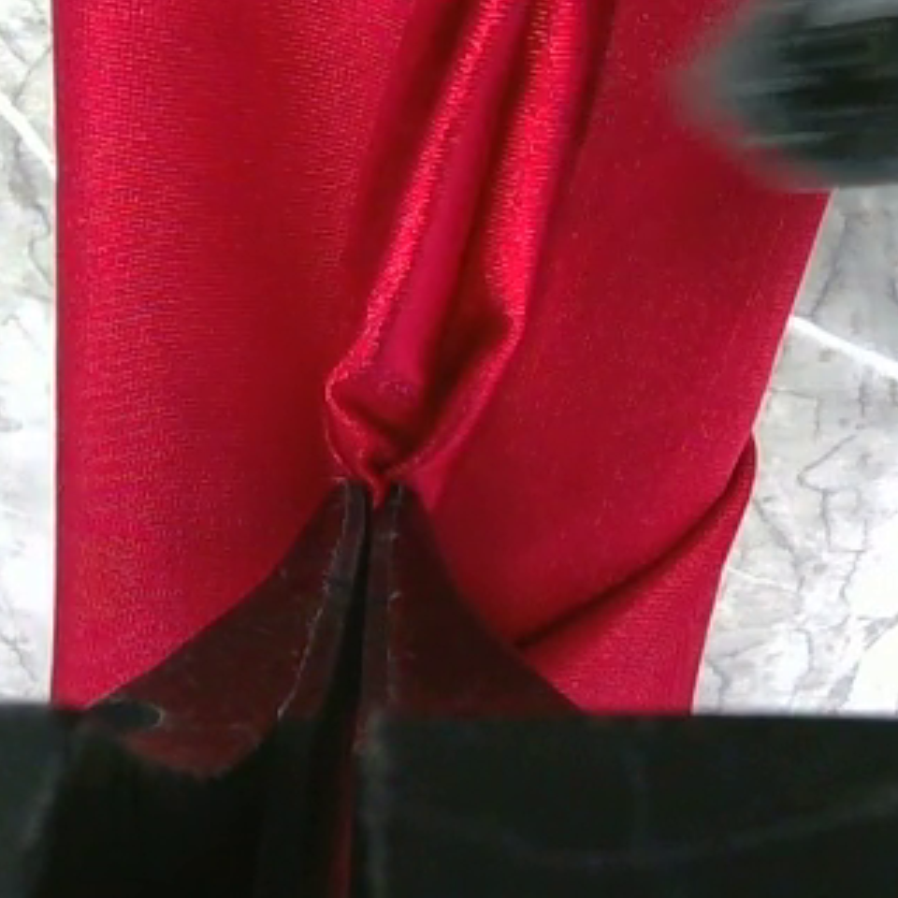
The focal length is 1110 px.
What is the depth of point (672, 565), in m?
0.156
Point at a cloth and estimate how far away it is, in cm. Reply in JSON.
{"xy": [399, 228], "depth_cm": 13.3}
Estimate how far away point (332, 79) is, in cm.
12.8
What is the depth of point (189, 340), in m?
0.137
